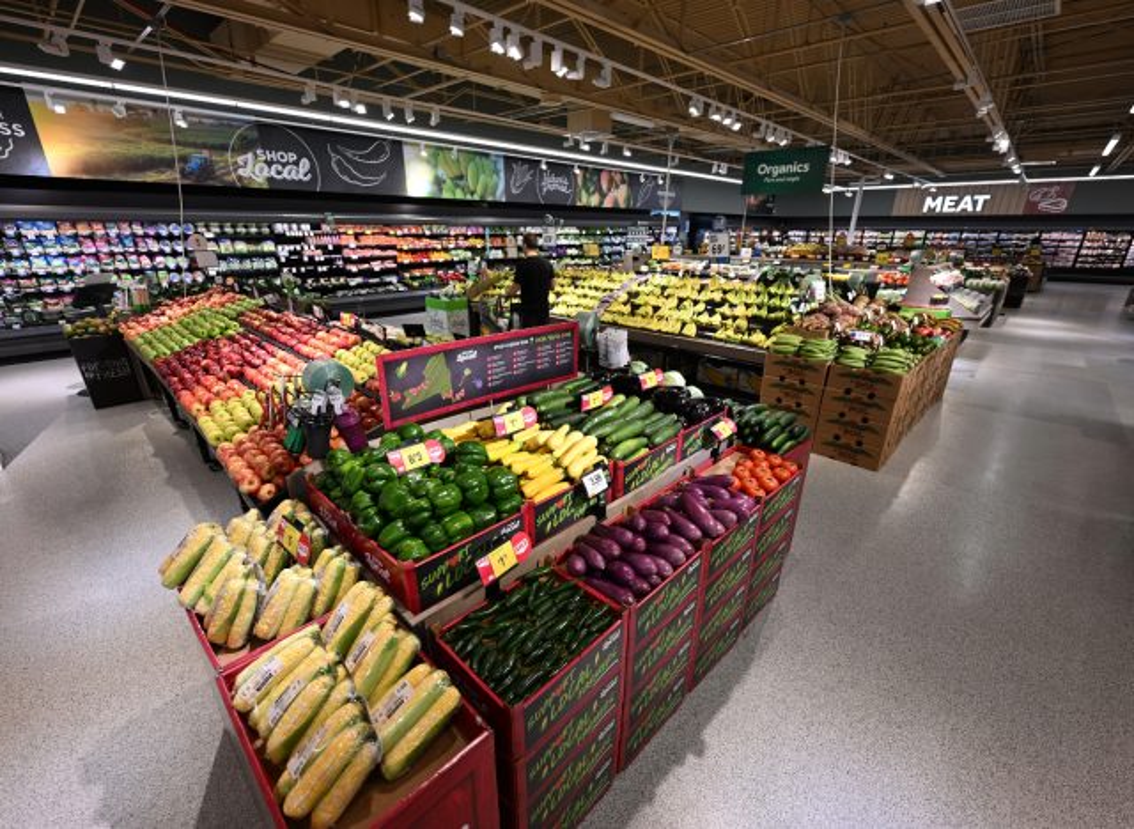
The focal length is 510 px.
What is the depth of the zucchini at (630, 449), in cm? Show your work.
Opposite edges: (608, 457), (648, 441)
Real size ~ 21.0 cm
Size in the image = sqrt((648 - 608)**2 + (457 - 441)**2) = 43 px
Distance = focal length * real size / size in the image = 510 * 21.0 / 43 = 249.1 cm
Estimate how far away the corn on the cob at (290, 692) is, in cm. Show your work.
Opposite edges: (252, 727), (328, 653)
Real size ~ 29.0 cm
Size in the image = sqrt((328 - 252)**2 + (727 - 653)**2) = 106 px
Distance = focal length * real size / size in the image = 510 * 29.0 / 106 = 139.5 cm
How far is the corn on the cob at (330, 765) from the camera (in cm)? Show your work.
Opposite edges: (284, 813), (371, 732)
Real size ~ 28.3 cm
Size in the image = sqrt((371 - 284)**2 + (813 - 732)**2) = 119 px
Distance = focal length * real size / size in the image = 510 * 28.3 / 119 = 121.3 cm
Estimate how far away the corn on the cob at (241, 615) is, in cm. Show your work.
Opposite edges: (254, 579), (234, 650)
Real size ~ 23.9 cm
Size in the image = sqrt((254 - 234)**2 + (650 - 579)**2) = 74 px
Distance = focal length * real size / size in the image = 510 * 23.9 / 74 = 164.7 cm
